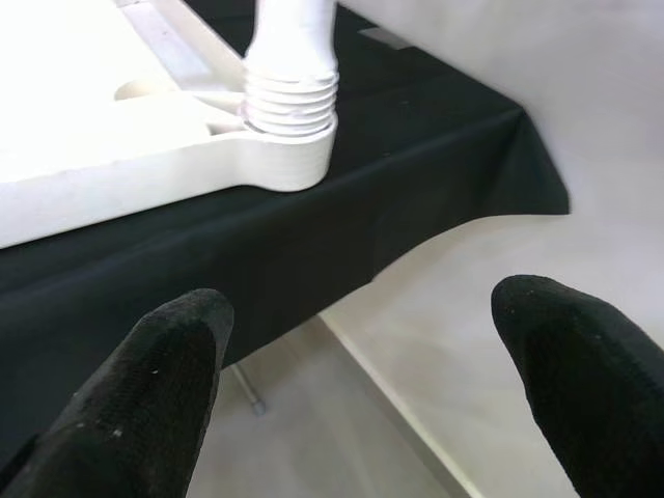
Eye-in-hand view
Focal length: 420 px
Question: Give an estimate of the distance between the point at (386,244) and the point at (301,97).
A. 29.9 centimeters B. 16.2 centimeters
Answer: B. 16.2 centimeters

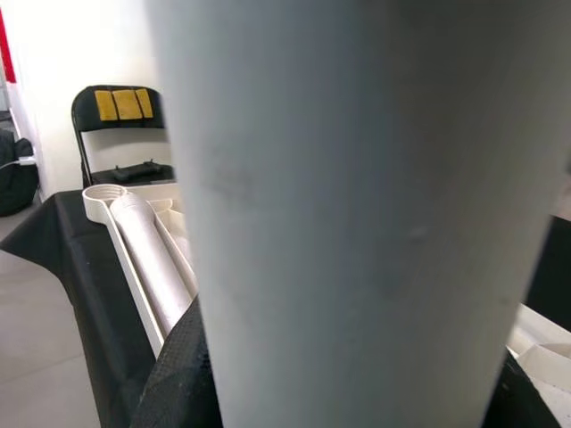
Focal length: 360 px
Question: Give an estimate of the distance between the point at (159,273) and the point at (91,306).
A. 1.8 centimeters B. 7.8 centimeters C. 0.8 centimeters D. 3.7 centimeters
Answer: B. 7.8 centimeters

